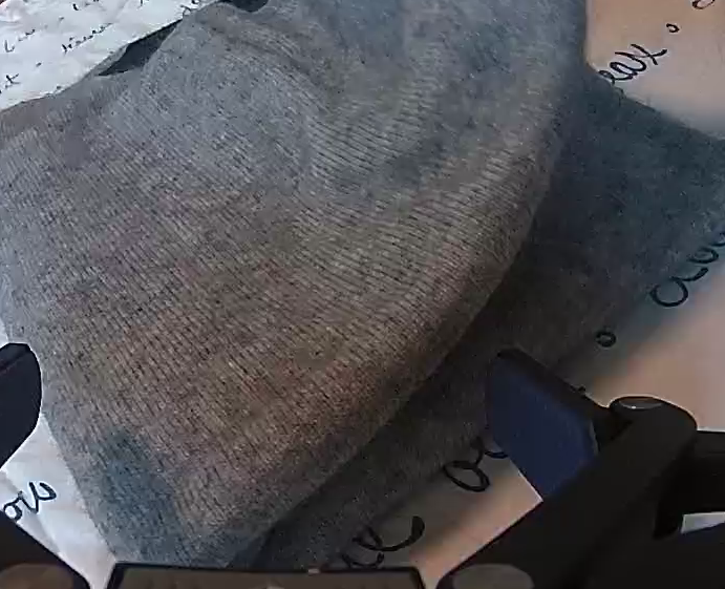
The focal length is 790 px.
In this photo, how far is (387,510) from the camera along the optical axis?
0.578ft

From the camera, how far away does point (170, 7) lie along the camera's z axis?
45.2 centimetres

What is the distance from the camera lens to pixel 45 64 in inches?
17.97

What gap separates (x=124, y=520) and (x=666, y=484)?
0.116 meters

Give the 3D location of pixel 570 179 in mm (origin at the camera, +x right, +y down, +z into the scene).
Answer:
(56, -29, 204)

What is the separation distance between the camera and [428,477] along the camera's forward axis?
177 mm

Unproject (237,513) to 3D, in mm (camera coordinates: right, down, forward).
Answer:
(-23, 44, 149)

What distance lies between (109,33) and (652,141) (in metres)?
0.368

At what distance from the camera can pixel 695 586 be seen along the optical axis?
0.065 m

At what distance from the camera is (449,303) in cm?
16.0

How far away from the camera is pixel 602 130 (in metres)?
0.210

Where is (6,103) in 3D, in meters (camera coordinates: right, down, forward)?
(-0.217, -0.113, 0.433)

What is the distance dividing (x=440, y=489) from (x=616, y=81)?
165 mm

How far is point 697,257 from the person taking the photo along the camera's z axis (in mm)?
199

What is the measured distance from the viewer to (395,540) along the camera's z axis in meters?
0.171
